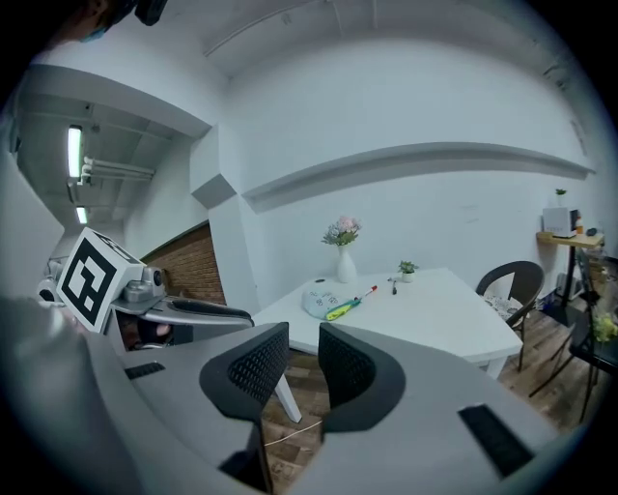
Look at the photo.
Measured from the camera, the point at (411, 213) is 823 mm away.
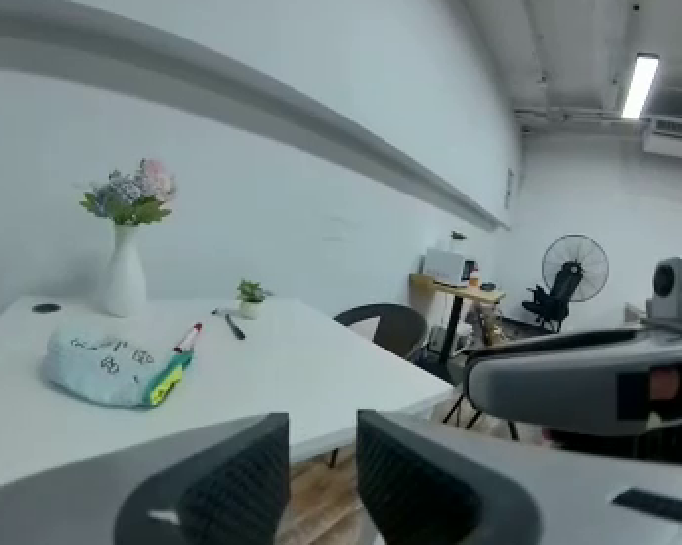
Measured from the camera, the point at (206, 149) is 881 mm away.
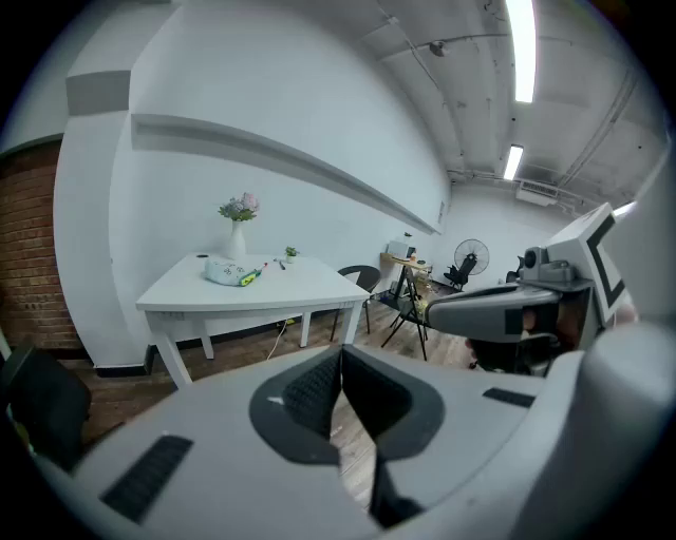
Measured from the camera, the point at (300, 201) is 1186 mm away.
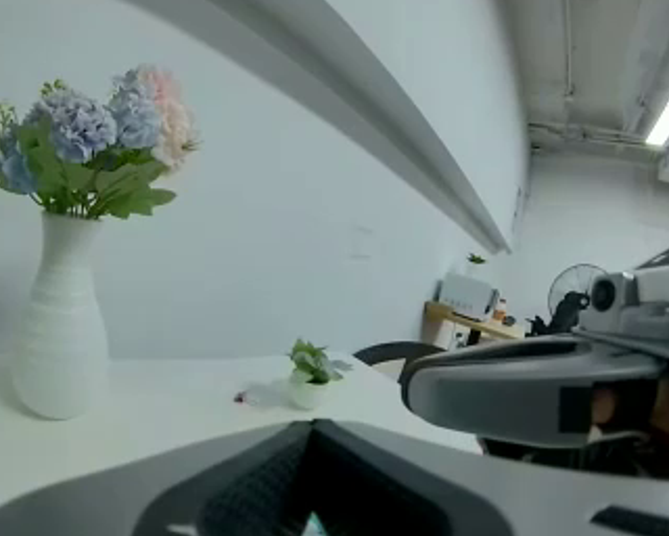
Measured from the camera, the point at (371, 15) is 660 mm away.
